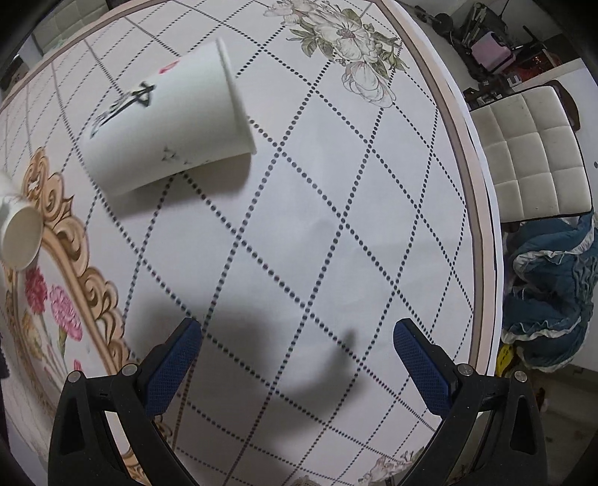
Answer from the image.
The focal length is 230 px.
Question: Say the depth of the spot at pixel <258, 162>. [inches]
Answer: The spot at pixel <258, 162> has a depth from the camera of 5.4 inches.

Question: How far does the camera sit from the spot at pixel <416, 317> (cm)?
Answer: The z-distance from the camera to the spot at pixel <416, 317> is 16.3 centimetres.

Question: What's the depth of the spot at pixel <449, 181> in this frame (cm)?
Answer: The depth of the spot at pixel <449, 181> is 16.8 centimetres.

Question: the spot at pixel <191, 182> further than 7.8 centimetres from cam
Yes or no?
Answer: yes

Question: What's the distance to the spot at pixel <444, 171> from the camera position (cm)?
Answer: From the viewpoint of this photo, the spot at pixel <444, 171> is 16.7 centimetres away.

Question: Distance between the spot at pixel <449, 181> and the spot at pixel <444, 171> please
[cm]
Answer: The estimated distance from the spot at pixel <444, 171> to the spot at pixel <449, 181> is 1.0 centimetres.

